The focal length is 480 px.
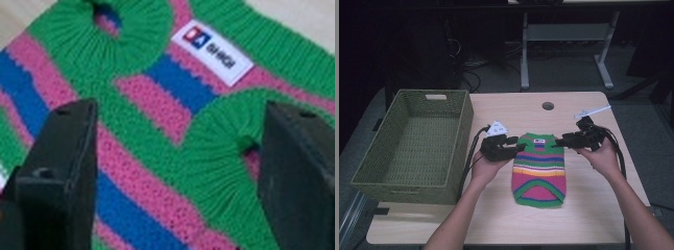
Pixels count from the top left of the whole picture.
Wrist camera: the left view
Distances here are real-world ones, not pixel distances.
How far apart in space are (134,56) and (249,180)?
7.7 cm

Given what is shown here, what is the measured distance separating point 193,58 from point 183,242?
79mm

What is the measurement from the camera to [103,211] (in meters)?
0.189

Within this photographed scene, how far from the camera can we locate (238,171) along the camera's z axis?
187 millimetres

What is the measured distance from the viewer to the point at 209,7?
22.3cm

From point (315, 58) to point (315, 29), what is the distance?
15 mm

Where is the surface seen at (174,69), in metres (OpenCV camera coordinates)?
(0.003, -0.024, 0.212)

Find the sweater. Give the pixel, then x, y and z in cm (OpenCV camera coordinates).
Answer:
(107,158), at (-2.5, 1.4, 19.8)

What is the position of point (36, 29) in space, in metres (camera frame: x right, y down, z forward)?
(-0.064, -0.047, 0.230)

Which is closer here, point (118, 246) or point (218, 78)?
point (118, 246)

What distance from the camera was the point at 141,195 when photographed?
18.9 centimetres

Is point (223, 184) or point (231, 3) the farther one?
point (231, 3)

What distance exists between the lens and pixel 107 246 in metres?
0.183

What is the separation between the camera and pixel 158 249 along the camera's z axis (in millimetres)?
179

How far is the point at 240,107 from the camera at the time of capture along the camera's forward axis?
0.647 ft

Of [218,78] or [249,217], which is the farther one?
[218,78]

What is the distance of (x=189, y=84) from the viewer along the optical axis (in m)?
0.207

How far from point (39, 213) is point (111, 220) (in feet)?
0.408
